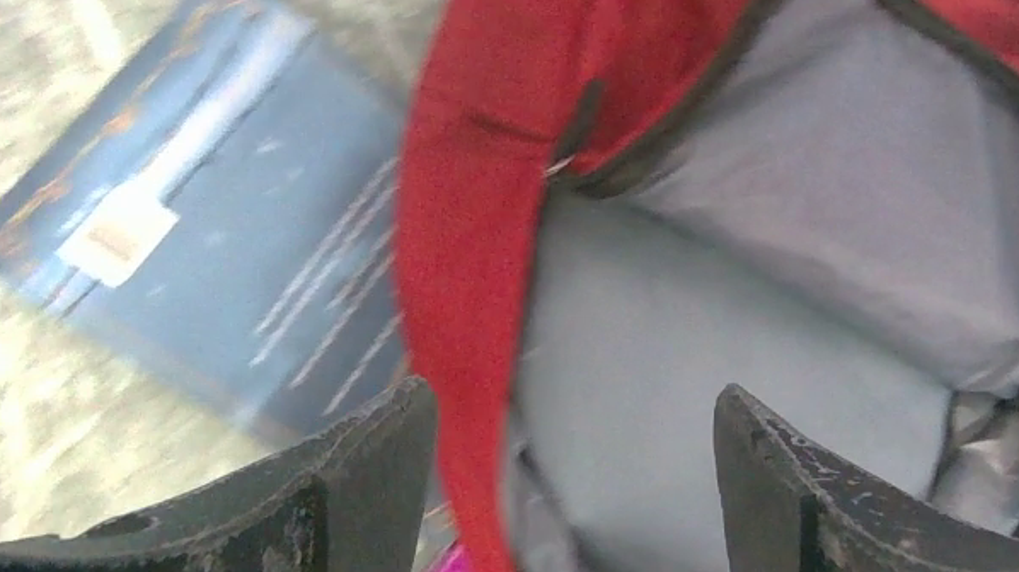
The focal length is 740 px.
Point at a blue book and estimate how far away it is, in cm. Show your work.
Position in the image: (208, 271)
Edges: (137, 361), (369, 76)
Span in pixels = √((369 − 137)² + (361 − 76)²) = 367 px
Physical span ≈ 14.3 cm
Distance = focal length × physical span ÷ span in pixels = 740 × 14.3 ÷ 367 = 28.8 cm
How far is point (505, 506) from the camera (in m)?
0.244
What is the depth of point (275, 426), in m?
0.287
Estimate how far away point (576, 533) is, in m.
0.291
